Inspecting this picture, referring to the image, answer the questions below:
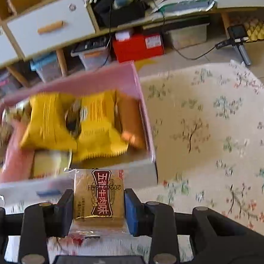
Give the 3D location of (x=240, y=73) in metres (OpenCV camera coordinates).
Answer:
(0.192, -0.102, 0.346)

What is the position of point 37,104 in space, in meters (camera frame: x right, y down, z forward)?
(-0.126, -0.039, 0.280)

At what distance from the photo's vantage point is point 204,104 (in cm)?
31.4

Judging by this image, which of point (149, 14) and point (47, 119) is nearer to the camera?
point (47, 119)

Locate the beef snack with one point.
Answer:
(99, 196)

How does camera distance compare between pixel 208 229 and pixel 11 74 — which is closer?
pixel 208 229

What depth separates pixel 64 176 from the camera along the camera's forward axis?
0.22 metres

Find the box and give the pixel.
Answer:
[145,106]

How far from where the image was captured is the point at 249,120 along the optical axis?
0.28 metres

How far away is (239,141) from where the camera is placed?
0.26 meters

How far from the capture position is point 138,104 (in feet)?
1.08

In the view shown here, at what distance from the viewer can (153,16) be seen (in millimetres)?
866

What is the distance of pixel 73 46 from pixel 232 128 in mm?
947

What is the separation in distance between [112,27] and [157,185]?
84.3cm

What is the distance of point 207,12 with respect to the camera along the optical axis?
84.2 cm

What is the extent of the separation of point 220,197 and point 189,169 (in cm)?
5.0

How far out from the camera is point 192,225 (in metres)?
0.09

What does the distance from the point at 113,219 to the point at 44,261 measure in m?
0.07

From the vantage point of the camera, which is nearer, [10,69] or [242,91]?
[242,91]
